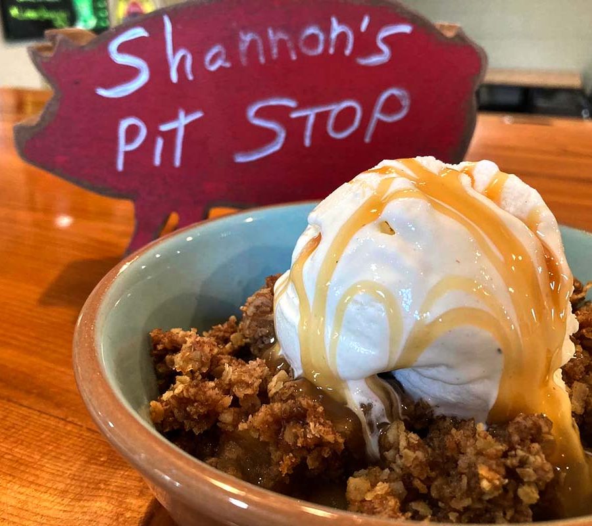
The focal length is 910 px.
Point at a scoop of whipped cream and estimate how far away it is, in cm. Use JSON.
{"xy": [427, 291], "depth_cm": 19.6}
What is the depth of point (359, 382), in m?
0.20
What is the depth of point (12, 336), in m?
0.26
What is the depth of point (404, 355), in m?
0.20
